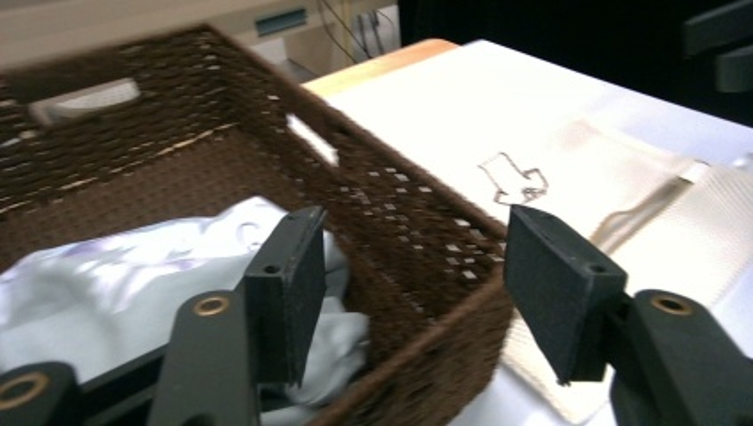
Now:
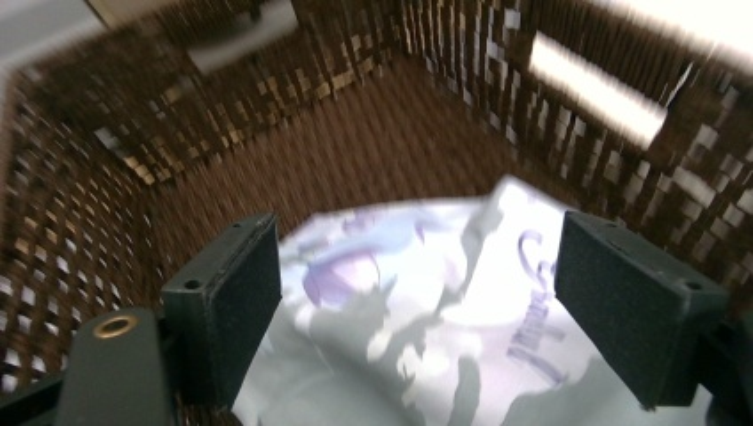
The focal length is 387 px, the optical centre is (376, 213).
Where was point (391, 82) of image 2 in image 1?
[223, 146]
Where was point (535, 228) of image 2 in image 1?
[256, 220]
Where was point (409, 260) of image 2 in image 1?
[155, 237]
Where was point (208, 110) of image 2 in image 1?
[51, 157]
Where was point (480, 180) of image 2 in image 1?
hidden
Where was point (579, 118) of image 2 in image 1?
[315, 160]
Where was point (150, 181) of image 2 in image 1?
out of view
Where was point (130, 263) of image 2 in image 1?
out of view
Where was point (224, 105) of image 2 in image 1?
[67, 154]
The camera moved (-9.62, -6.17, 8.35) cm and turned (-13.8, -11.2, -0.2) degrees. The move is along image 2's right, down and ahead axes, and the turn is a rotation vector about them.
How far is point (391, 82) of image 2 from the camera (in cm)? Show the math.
In image 1: (223, 146)
Lens distortion: small
With the camera's turn undone = (223, 146) rotated by (13.8, 11.2, 0.2) degrees = (298, 50)
Shift in x = 298 - 391 = -93 px
Pixels from centre = 298 - 376 = -78 px
Depth = (focal length · move right - pixels from centre · move ahead) / shift = (387 · (-9.62) - (-78) · 8.35) / (-93) = (-3722.94 - (-651.3)) / (-93) = -3071.64 / (-93) = 33.0 cm
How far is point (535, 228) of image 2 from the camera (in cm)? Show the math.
In image 1: (256, 220)
Lens distortion: small
With the camera's turn undone = (256, 220) rotated by (13.8, 11.2, 0.2) degrees = (334, 126)
Shift in x = 334 - 535 = -201 px
Pixels from centre = 334 - 376 = -42 px
Depth = (focal length · move right - pixels from centre · move ahead) / shift = (387 · (-9.62) - (-42) · 8.35) / (-201) = (-3722.94 - (-350.7)) / (-201) = -3372.24 / (-201) = 16.8 cm
